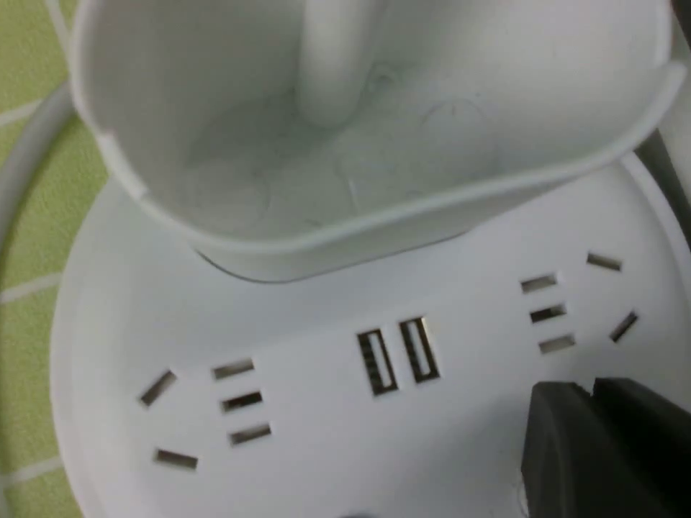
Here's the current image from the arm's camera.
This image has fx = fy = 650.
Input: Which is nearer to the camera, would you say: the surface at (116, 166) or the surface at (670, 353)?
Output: the surface at (116, 166)
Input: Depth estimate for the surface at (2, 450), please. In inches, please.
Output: 5.6 inches
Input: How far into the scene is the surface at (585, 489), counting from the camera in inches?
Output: 3.4 inches
